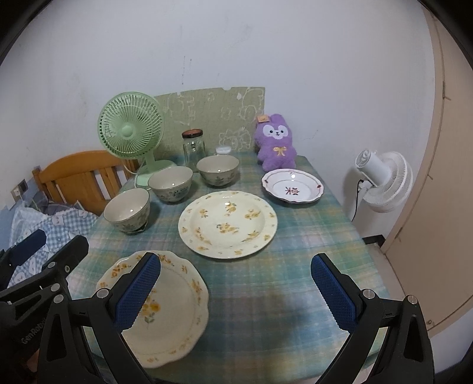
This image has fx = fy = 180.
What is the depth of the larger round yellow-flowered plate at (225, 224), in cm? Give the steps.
Real size ≈ 20.5 cm
Edge pixels: (178, 224), (277, 224)
Size in the image = 277 - 178 = 99 px
Depth = focal length · real size / size in the image = 180 · 20.5 / 99 = 37.3 cm
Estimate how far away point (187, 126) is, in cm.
65.7
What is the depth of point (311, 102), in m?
0.595
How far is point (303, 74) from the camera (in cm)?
52.8
